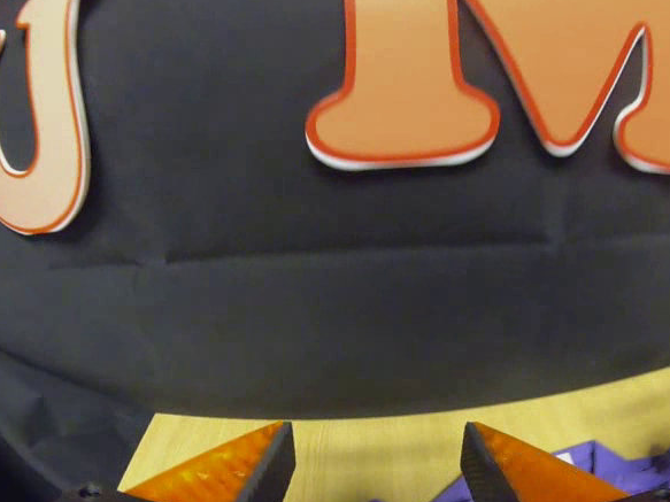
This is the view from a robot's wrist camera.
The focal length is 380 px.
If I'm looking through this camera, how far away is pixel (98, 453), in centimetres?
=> 51.6 cm
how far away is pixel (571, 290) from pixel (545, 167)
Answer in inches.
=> 5.4 in
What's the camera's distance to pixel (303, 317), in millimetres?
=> 320 mm
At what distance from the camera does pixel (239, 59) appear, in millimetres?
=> 195 mm
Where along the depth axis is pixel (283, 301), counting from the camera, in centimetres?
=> 31.2 cm
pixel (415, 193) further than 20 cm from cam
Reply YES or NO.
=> YES
